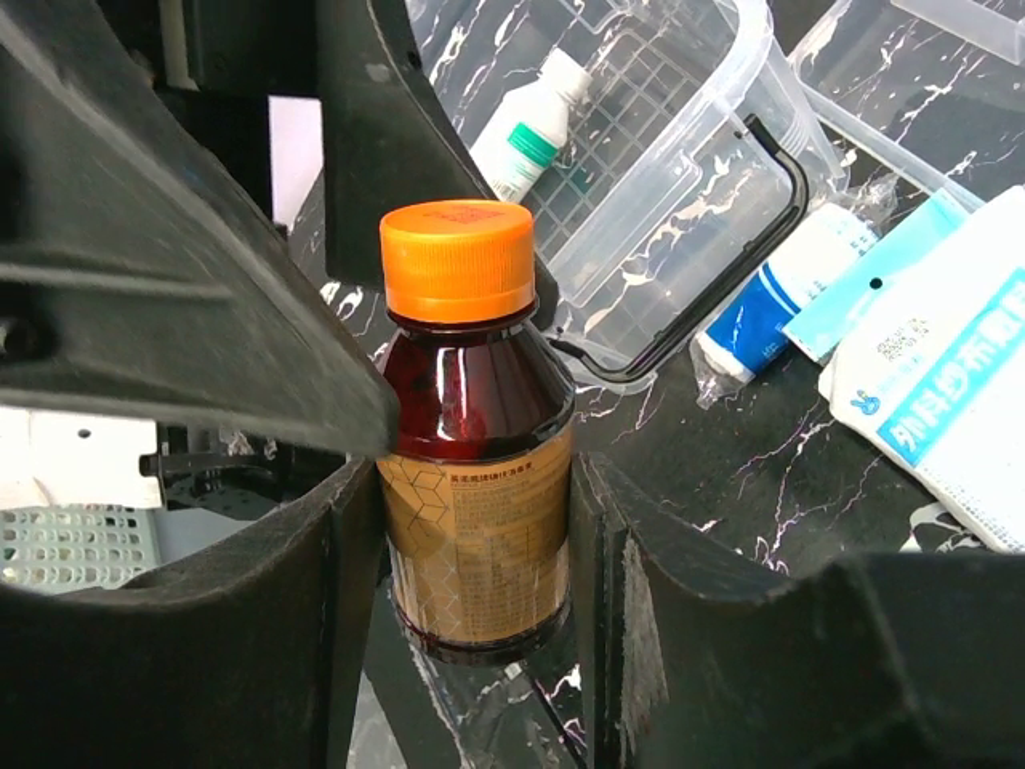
How wide is the orange cap, so I know how far to open the claw? Measure in meters. Answer in a sentence.
=> A gripper closing on the orange cap needs an opening of about 0.026 meters.
Please tell me the depth of the brown red-capped bottle at pixel <474, 481> as seen from the camera. Measure in meters. Answer in a sentence.
=> The camera sees the brown red-capped bottle at pixel <474, 481> at a depth of 0.118 meters.
Is the orange cap nearer to the camera than the white bottle at pixel <524, 135>, or the other way round? Answer in a sentence.
=> Comparing the white bottle at pixel <524, 135> and the orange cap, the smaller distance from the camera belongs to the orange cap.
